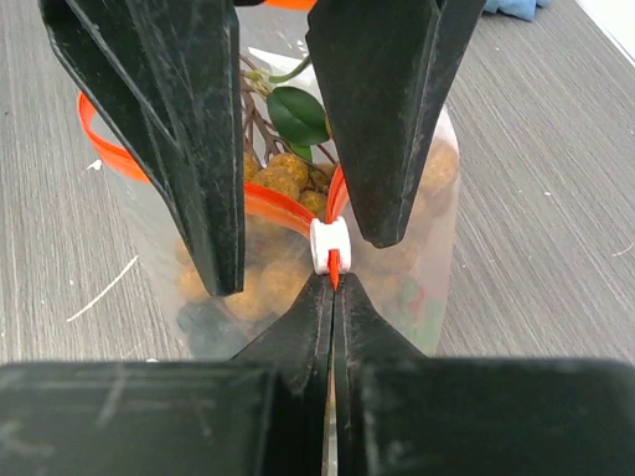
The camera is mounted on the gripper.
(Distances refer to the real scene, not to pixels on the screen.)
<question>If I drew a straight line from the spot at pixel column 24, row 34 to the spot at pixel column 153, row 306, how long would it be? No need to be exact.</question>
<answer>346 millimetres</answer>
<question>What is the Euclidean distance between the spot at pixel column 42, row 438 and the spot at pixel column 615, row 92? No need to be exact.</question>
<answer>639 millimetres</answer>
<question>Given the spot at pixel column 153, row 306 and the spot at pixel column 24, row 34, return the one closer to the camera.</question>
<answer>the spot at pixel column 153, row 306</answer>
<question>Which of the spot at pixel column 557, row 27 or the spot at pixel column 139, row 50 is the shorter distance from the camera?</question>
<answer>the spot at pixel column 139, row 50</answer>
<question>How much depth separates the spot at pixel column 42, row 438 from the spot at pixel column 531, row 30? No need to be exact.</question>
<answer>540 millimetres</answer>
<question>What's the camera's distance to the spot at pixel column 615, row 92? No need to be exact.</question>
<answer>531 millimetres</answer>
